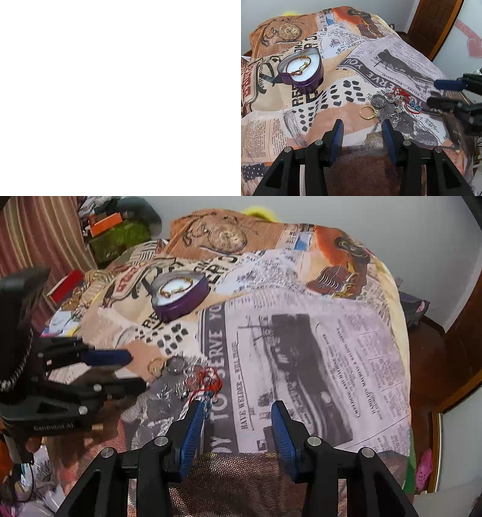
Query: i need the depth for the matt printed cloth bedspread seen at (380, 65)
[mm] Answer in JSON.
Result: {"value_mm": 210}
Query: Which of the two, the surface at (373, 23) or the surface at (443, 127), is further from the camera? Answer in JSON.
Result: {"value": "surface at (373, 23)"}
Query: How far away from the viewer does the surface at (433, 52) sit? [mm] Answer in JSON.
Result: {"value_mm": 965}
Query: How much distance separates the camera from the surface at (404, 82)? [mm] Answer in JSON.
Result: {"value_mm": 184}
